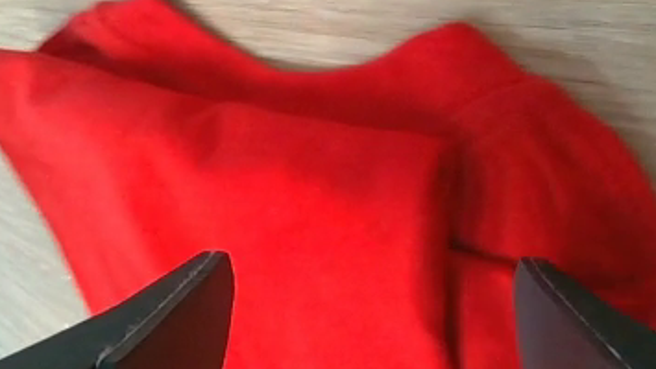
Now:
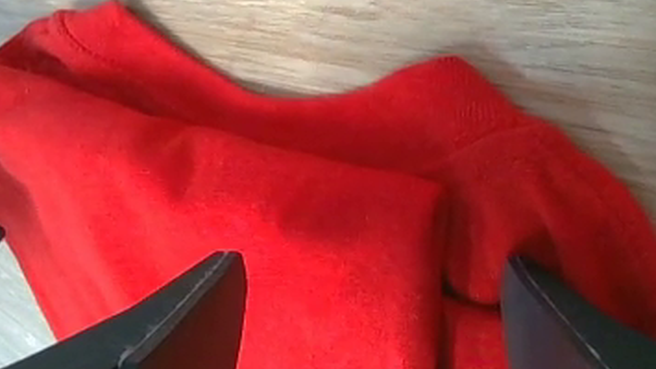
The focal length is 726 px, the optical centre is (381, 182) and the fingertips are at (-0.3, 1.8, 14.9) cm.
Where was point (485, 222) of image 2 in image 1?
[489, 175]
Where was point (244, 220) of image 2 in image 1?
[265, 185]
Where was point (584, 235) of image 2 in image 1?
[581, 186]
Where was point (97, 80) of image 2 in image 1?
[131, 65]
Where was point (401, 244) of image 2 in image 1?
[411, 201]
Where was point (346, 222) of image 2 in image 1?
[358, 183]
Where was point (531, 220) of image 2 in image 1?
[531, 173]
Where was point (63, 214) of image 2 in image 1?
[98, 189]
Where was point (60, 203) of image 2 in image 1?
[95, 179]
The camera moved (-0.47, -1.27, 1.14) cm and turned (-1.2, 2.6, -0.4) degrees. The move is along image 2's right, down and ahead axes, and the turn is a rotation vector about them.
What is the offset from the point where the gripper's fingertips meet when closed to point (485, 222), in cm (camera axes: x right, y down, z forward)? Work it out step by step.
Same point in image 1: (489, 175)
Lens distortion: small
Corrected for the turn = (489, 175) rotated by (1.2, -2.6, 0.4) degrees = (456, 161)
Shift in y = 161 − 222 = -61 px
Pixels from centre = 161 − 182 = -21 px
Depth = (focal length × move down − pixels from centre × move ahead) / shift = (726 × (-1.27) − (-21) × 1.14) / (-61) = (-922.02 − (-23.94)) / (-61) = -898.08 / (-61) = 14.7 cm
Right of the camera = (x − centre x) × depth / focal length = (485 − 381) × 14.7 / 726 = 2.1 cm
Down from the camera = (y − centre y) × depth / focal length = (222 − 182) × 14.7 / 726 = 0.8 cm
From the fingertips = (right, down, depth) − fingertips = (2.1, 0.8, 14.7) − (-0.3, 1.8, 14.9) = (2.4, -1.0, -0.2) cm
Between the fingers? maybe
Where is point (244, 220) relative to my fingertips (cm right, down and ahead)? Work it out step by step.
Same point in image 1: (265, 185)
Lens distortion: small
Corrected for the turn = (265, 185) rotated by (1.2, -2.6, 0.4) degrees = (231, 169)
Shift in y = 169 − 220 = -51 px
Pixels from centre = 169 − 182 = -13 px
Depth = (focal length × move down − pixels from centre × move ahead) / shift = (726 × (-1.27) − (-13) × 1.14) / (-51) = (-922.02 − (-14.82)) / (-51) = -907.2 / (-51) = 17.8 cm
Right of the camera = (x − centre x) × depth / focal length = (244 − 381) × 17.8 / 726 = -3.4 cm
Down from the camera = (y − centre y) × depth / focal length = (220 − 182) × 17.8 / 726 = 0.9 cm
From the fingertips = (right, down, depth) − fingertips = (-3.4, 0.9, 17.8) − (-0.3, 1.8, 14.9) = (-3.1, -0.9, 2.9) cm
Between the fingers? no
